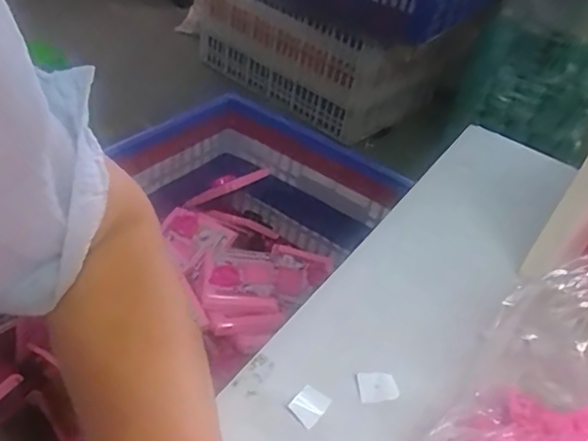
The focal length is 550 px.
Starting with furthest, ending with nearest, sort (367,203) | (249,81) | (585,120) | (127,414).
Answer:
(249,81) > (585,120) > (367,203) > (127,414)

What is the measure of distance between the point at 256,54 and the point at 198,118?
35.48 inches

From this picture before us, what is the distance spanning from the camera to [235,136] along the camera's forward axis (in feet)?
4.027

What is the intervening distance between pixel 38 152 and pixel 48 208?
0.026 meters

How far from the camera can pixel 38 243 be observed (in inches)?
10.18

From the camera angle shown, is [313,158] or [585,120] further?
[585,120]

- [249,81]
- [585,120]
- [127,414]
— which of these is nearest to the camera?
[127,414]

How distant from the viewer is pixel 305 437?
34.3cm

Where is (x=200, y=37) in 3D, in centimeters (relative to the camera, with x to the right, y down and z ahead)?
(-38.0, -74.6, 224.0)

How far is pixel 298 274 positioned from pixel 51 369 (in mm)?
495

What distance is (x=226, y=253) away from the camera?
103.7 centimetres

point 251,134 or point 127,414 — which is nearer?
point 127,414

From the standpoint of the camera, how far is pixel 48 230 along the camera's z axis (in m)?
0.259

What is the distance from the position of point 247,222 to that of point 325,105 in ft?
2.651

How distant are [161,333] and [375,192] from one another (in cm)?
84.8

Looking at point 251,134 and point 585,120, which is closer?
point 251,134

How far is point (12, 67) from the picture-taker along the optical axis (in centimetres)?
24.0

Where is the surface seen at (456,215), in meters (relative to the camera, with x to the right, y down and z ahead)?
(0.170, -0.006, 0.582)

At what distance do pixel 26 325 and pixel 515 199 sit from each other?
75.9 centimetres

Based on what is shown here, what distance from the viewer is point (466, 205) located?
0.603 meters

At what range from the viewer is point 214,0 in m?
2.093

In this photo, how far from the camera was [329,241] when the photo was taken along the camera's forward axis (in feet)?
3.999

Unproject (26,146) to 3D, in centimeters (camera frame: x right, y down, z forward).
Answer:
(-11.8, -3.3, 24.1)
